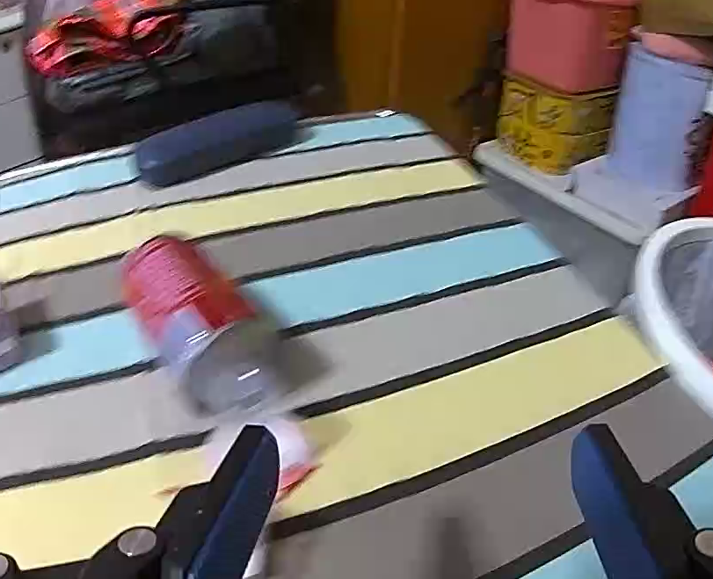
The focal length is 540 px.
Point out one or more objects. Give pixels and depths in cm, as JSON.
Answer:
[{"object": "red can", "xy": [194, 322], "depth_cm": 20.7}, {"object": "dark blue case", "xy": [221, 141], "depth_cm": 40.0}, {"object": "striped bed", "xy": [432, 304], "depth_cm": 29.1}]

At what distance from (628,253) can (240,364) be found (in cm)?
85.3

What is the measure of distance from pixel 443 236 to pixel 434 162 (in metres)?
0.107

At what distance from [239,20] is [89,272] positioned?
2.235 ft

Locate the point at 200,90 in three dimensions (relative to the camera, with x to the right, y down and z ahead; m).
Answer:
(-0.269, -0.331, 0.844)

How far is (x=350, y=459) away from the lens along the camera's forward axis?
21.5cm

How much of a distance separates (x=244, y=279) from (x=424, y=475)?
15.4cm

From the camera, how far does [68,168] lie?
0.415 meters

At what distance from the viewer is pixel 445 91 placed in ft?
3.248

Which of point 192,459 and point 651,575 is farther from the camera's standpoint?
point 192,459

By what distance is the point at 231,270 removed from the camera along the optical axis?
0.312 meters

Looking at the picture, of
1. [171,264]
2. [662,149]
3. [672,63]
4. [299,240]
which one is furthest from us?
[662,149]

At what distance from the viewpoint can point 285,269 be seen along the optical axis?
314mm

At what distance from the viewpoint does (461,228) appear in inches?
13.78

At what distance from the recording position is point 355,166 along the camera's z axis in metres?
0.415

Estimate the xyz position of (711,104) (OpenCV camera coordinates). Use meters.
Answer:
(0.582, -0.315, 0.723)

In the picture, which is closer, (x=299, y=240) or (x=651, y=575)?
(x=651, y=575)

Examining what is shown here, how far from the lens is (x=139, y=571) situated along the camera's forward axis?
67 mm
